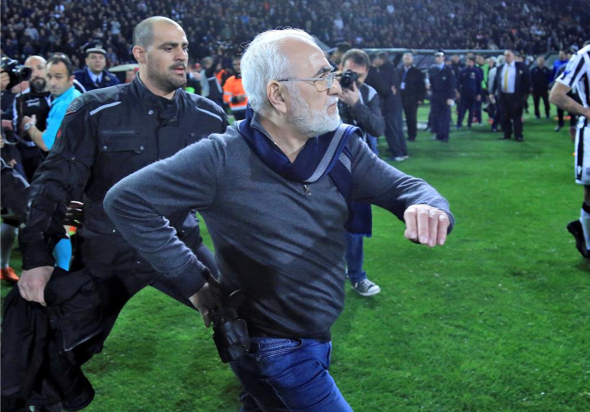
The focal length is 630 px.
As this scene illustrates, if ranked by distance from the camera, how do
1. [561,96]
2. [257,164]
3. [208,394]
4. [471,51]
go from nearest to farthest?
[257,164], [208,394], [561,96], [471,51]

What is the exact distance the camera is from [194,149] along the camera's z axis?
1995 mm

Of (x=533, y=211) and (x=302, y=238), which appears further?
(x=533, y=211)

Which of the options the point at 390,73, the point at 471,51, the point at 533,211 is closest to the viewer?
the point at 533,211

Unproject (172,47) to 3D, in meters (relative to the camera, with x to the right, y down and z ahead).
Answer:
(-0.65, -0.84, 3.35)

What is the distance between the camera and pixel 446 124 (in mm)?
14109

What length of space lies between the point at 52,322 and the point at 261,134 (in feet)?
5.15

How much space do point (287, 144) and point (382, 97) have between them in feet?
33.0

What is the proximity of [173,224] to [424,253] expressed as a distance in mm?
3815

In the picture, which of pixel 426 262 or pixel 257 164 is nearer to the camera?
pixel 257 164

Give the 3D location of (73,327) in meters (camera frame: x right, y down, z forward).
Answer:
(-1.04, 0.57, 2.97)

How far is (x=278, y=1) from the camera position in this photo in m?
32.6

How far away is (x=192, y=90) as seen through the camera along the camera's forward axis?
13312 mm

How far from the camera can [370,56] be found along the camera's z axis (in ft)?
53.4

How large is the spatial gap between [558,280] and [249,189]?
420cm

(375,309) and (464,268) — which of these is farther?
(464,268)

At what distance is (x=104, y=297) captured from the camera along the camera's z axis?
10.1ft

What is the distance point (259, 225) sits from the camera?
2.02m

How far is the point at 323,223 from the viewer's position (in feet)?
6.79

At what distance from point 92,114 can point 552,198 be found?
22.5ft

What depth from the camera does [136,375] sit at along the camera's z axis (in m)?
4.01

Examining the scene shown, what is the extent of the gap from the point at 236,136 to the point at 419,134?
14.1 m

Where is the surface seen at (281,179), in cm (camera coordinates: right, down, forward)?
(-4, -8, 201)
